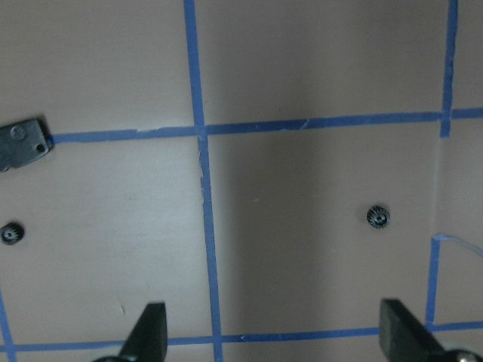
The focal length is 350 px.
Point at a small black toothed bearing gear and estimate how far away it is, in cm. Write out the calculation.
Position in the image: (378, 215)
Edges: (378, 205), (378, 228)
Apparent span = 228 - 205 = 23 px
Real span: about 2.4 cm
Depth = focal length * real span / apparent span = 350 * 2.4 / 23 = 36.5 cm
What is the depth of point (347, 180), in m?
0.36
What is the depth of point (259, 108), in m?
0.34
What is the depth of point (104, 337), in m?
0.41
